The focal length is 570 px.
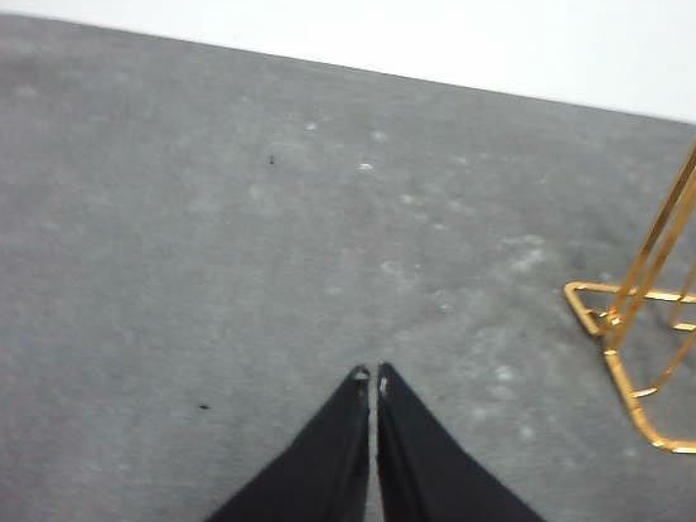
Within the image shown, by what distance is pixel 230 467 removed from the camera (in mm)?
241

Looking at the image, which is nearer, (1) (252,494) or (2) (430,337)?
(1) (252,494)

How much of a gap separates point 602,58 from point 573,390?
0.554 m

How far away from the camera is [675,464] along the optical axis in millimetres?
279

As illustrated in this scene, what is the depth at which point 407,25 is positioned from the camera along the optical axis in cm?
68.1

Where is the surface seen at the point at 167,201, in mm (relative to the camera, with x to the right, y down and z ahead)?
(-123, -41, 395)

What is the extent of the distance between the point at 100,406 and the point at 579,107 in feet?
2.223

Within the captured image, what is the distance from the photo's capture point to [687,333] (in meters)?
0.367

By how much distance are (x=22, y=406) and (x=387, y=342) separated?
17.2cm

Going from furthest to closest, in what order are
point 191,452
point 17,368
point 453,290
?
1. point 453,290
2. point 17,368
3. point 191,452

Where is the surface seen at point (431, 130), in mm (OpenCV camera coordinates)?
(86, -134, 580)

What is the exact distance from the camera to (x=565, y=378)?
0.315m

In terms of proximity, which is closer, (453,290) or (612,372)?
(612,372)

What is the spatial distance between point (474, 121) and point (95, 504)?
525mm

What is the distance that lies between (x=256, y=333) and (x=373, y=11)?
50.2 cm

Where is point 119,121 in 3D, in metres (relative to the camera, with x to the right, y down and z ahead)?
(-0.188, -0.115, 0.480)

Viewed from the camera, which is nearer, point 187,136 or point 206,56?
point 187,136

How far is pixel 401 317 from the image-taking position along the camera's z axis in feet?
1.095

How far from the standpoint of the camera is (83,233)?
351mm

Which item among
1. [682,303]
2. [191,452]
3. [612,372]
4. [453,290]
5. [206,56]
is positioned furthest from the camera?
[206,56]

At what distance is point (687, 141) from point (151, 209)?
637mm

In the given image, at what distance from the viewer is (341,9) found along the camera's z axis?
0.670 m

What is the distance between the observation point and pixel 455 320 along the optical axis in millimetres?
339
